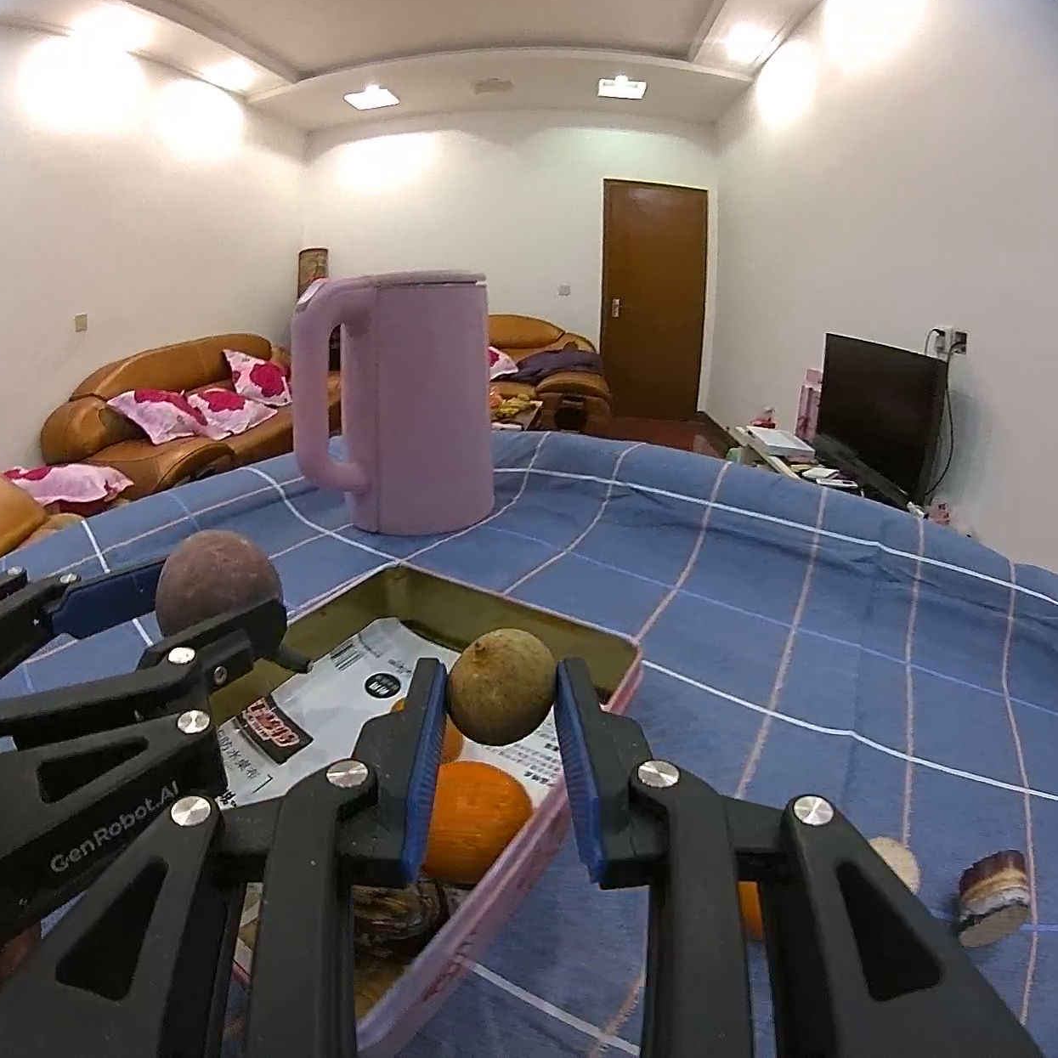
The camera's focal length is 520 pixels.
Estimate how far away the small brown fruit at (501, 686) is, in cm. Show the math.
True size ≈ 2.7 cm
Endpoints: (498, 746), (504, 628)
Size in the image = √((504 − 498)² + (746 − 628)²) = 118 px
Distance from the camera = focal length × true size ÷ size in the image = 520 × 2.7 ÷ 118 = 11.9 cm
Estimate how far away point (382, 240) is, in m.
3.853
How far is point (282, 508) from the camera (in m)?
0.450
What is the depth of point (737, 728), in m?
0.227
